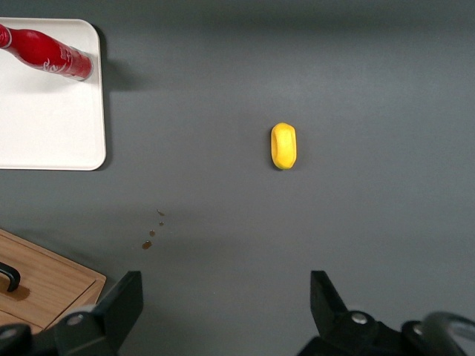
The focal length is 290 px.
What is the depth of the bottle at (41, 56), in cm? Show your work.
Physical span ≈ 4.9 cm
Edges: (36, 68), (51, 37)
Apparent span = √((51 − 36)² + (68 − 37)²) = 34 px
Distance = focal length × physical span / apparent span = 290 × 4.9 / 34 = 41.8 cm
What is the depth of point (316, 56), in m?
0.506
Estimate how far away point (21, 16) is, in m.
0.498
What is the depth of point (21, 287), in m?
0.455
